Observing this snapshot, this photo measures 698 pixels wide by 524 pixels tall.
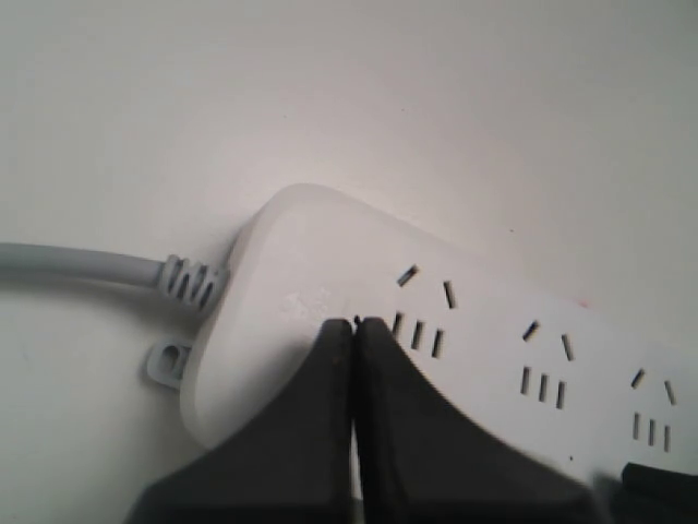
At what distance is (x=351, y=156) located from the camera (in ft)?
0.617

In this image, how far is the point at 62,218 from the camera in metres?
0.146

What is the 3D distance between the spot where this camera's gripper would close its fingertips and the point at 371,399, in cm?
3.6

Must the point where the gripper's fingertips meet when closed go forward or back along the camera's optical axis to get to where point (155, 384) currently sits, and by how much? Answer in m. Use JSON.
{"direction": "forward", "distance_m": 0.025}

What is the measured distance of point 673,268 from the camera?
23.7 cm

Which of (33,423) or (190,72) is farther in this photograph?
(190,72)

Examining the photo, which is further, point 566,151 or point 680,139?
point 680,139

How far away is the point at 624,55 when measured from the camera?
268 mm

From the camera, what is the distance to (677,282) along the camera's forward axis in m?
0.236

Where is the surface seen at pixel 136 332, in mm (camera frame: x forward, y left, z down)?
(147, 57, 26)

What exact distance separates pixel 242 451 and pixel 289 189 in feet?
0.303

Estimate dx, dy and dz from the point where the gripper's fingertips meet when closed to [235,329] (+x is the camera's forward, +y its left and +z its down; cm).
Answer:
(1.1, 2.9, -1.0)

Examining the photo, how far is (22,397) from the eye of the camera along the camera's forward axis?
134 mm

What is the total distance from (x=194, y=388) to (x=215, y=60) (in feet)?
0.358

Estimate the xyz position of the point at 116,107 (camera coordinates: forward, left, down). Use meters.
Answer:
(0.162, 0.069, -0.039)

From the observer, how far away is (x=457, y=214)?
0.652 feet

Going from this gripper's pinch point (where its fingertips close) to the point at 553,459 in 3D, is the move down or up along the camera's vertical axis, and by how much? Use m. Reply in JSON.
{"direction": "down", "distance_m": 0.030}

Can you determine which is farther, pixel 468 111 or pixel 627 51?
pixel 627 51

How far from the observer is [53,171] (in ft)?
0.490

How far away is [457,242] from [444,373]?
0.196 feet

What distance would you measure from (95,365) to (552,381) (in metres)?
0.127

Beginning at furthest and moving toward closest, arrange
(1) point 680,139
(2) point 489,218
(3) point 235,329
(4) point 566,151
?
(1) point 680,139, (4) point 566,151, (2) point 489,218, (3) point 235,329

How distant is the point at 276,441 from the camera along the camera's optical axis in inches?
2.72

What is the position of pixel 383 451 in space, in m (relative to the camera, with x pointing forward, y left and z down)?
(0.067, -0.004, 0.027)

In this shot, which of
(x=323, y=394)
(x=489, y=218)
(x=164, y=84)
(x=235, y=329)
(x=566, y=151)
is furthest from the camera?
(x=566, y=151)

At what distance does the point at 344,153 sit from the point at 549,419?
0.347 feet
